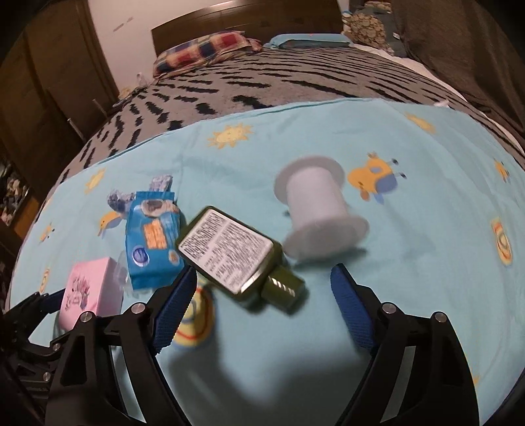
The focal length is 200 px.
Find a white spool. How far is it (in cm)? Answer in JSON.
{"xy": [318, 210], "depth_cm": 9.6}
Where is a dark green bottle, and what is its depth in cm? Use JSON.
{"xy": [236, 256], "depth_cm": 10.8}
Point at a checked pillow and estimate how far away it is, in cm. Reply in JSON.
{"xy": [210, 49], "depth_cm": 86.4}
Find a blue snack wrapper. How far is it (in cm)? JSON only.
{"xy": [153, 239], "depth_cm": 13.1}
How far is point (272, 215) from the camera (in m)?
0.151
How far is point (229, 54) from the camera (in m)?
0.882
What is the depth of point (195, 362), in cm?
9.4
